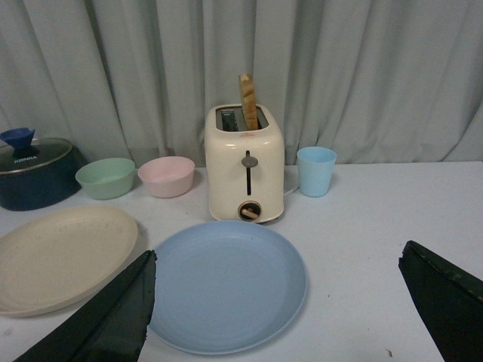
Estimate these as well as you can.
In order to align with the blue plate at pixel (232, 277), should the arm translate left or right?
Left.
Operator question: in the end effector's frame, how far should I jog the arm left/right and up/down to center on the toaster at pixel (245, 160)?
Left: 0.4 cm, down: 12.3 cm.
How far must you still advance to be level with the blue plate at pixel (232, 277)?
22.6 cm.
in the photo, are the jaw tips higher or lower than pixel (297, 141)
Lower.
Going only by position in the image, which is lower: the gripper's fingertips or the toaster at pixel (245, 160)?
The gripper's fingertips.
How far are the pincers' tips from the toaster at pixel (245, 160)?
35.3 cm.
